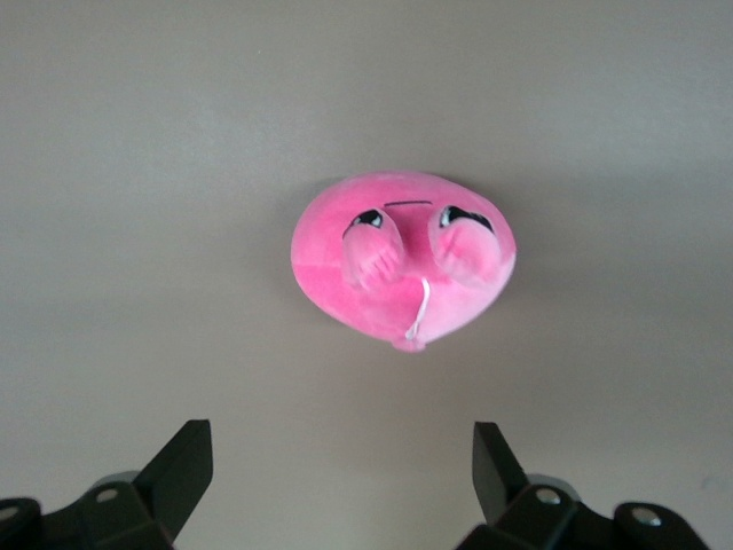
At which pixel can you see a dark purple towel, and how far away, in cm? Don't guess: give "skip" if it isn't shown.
skip
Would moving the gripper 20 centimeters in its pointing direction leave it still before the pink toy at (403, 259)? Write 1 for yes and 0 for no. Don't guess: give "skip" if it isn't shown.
0
